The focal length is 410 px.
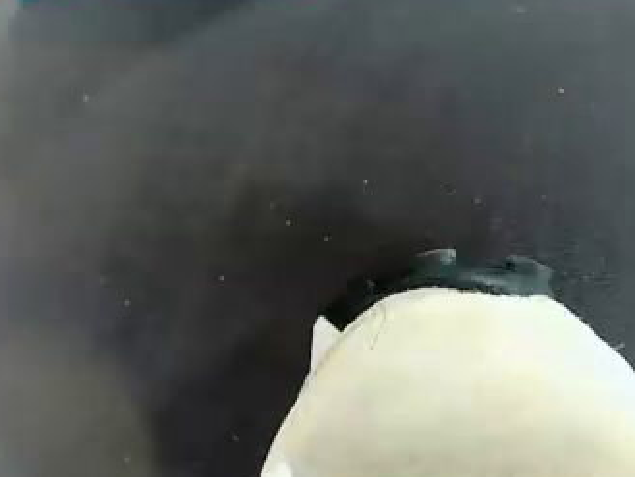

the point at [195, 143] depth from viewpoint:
17.7 centimetres
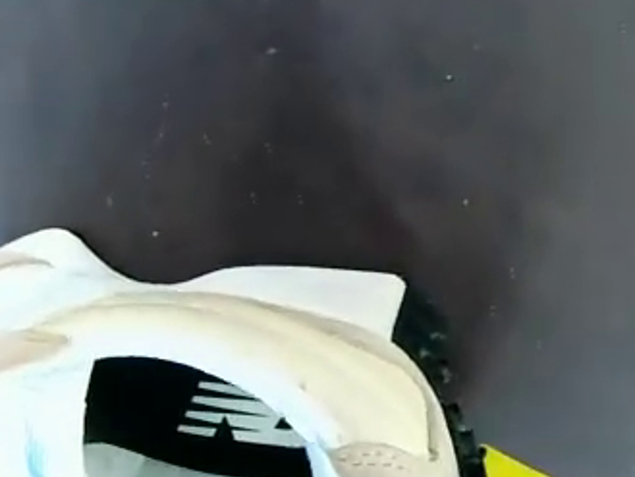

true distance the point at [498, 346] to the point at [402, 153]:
8.7 centimetres
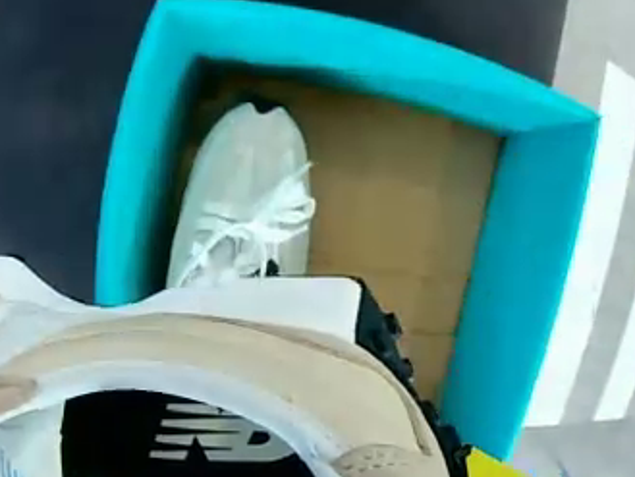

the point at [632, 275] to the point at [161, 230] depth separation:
93.7 centimetres
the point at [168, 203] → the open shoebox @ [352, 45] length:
19.6 centimetres
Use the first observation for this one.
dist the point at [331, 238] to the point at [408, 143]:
4.7 centimetres
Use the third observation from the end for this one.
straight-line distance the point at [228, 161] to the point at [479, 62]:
11.3 centimetres
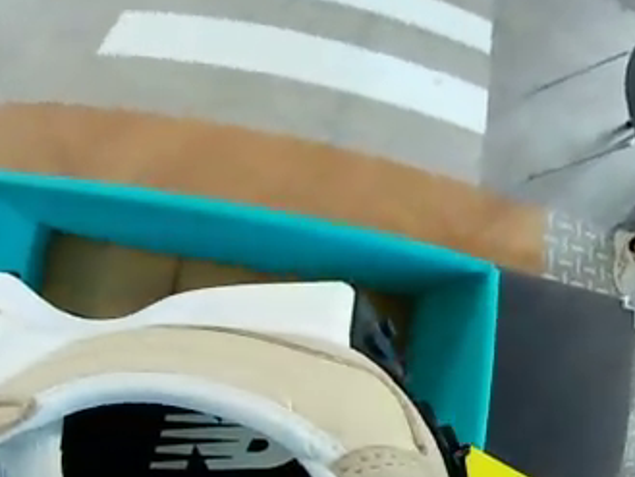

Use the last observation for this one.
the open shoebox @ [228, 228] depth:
24.4 centimetres
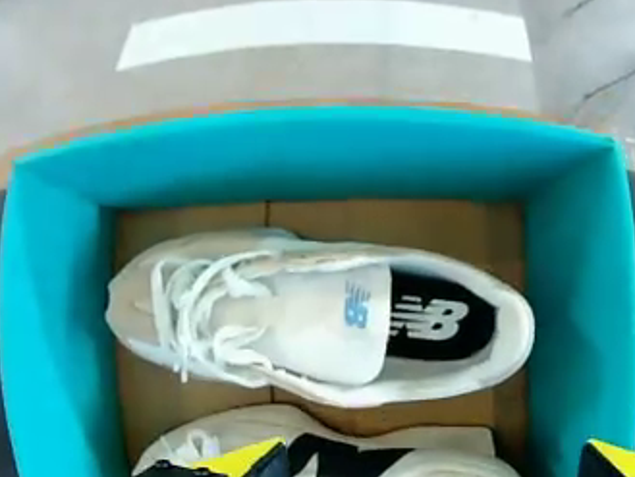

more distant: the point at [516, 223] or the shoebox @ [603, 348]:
the point at [516, 223]
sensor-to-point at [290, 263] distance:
21.7 centimetres
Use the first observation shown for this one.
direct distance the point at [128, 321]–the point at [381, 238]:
11.9 centimetres
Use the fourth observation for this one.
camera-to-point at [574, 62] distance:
159.1 centimetres
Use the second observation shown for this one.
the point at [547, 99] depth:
14.4 centimetres
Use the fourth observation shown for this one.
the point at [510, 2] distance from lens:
161.7 centimetres
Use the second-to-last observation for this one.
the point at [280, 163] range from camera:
119.2 centimetres
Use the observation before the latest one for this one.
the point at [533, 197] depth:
133.6 centimetres
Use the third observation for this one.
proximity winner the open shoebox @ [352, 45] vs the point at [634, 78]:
the open shoebox @ [352, 45]
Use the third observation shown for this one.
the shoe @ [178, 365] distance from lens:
7.4 centimetres
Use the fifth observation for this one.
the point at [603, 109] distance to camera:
115.9 centimetres
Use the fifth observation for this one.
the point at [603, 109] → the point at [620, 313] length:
139.9 centimetres
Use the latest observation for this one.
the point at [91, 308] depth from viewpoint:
29.1 centimetres
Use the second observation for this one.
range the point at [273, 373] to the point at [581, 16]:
19.4 centimetres
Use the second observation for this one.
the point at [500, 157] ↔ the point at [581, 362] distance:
9.6 centimetres
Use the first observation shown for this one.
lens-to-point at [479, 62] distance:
15.4 centimetres
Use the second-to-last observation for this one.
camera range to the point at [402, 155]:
129.4 centimetres
